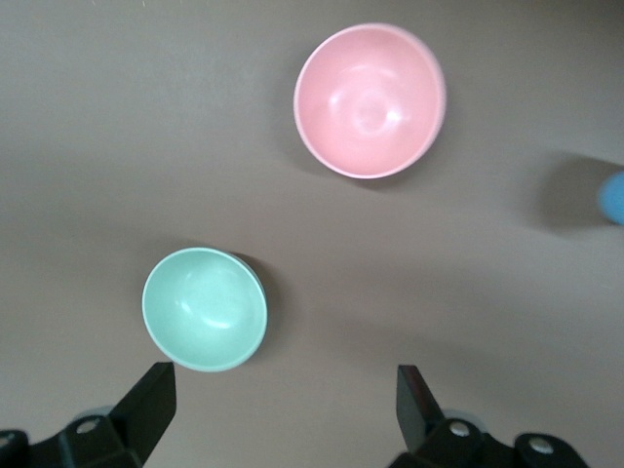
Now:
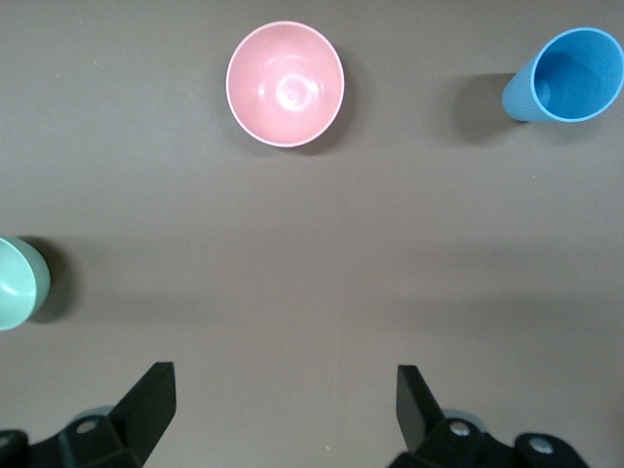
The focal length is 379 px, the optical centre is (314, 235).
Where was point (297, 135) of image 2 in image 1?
[360, 164]
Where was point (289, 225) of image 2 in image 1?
[315, 259]
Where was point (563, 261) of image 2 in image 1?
[606, 386]
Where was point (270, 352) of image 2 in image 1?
[250, 391]
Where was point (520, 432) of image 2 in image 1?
on the gripper
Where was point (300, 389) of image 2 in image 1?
[272, 440]
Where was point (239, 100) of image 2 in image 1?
[306, 103]
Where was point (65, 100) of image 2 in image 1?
[93, 35]
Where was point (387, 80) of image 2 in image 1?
[480, 130]
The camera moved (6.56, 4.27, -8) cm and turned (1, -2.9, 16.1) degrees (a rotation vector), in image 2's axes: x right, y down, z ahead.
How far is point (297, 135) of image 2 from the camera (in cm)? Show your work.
Same point in image 1: (360, 164)
Lens distortion: small
Without the rotation = (360, 164) rotated by (-1, 2.9, -16.1) degrees = (358, 158)
Shift in x = 358 - 297 = 61 px
Pixels from centre = 358 - 314 = 44 px
Depth = (focal length * move right - pixels from centre * move ahead) / shift = (379 * 6.56 - 44 * (-8)) / 61 = (2486.24 - (-352)) / 61 = 2838.24 / 61 = 46.5 cm
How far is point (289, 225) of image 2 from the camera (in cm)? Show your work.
Same point in image 1: (315, 259)
Lens distortion: small
Without the rotation = (315, 259) rotated by (-1, 2.9, -16.1) degrees = (342, 262)
Shift in x = 342 - 289 = 53 px
Pixels from centre = 342 - 314 = 28 px
Depth = (focal length * move right - pixels from centre * move ahead) / shift = (379 * 6.56 - 28 * (-8)) / 53 = (2486.24 - (-224)) / 53 = 2710.24 / 53 = 51.1 cm
